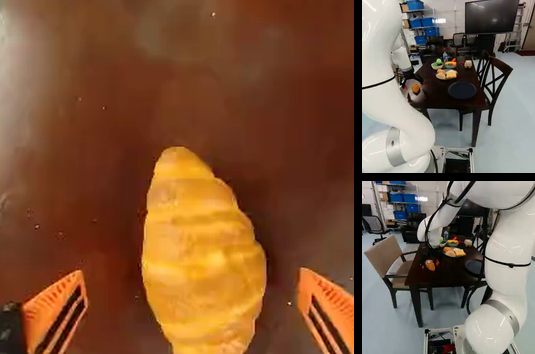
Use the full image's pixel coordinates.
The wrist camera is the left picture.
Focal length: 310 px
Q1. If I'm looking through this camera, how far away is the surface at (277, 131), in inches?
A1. Its depth is about 7.4 in.

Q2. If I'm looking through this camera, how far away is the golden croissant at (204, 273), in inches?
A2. Its depth is about 5.8 in.

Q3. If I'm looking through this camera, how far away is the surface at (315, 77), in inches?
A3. Its depth is about 7.3 in.

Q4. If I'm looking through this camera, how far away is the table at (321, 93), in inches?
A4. Its depth is about 7.3 in.

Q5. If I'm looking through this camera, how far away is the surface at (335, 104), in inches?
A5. Its depth is about 7.3 in.

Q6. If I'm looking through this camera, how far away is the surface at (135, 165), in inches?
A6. Its depth is about 7.7 in.

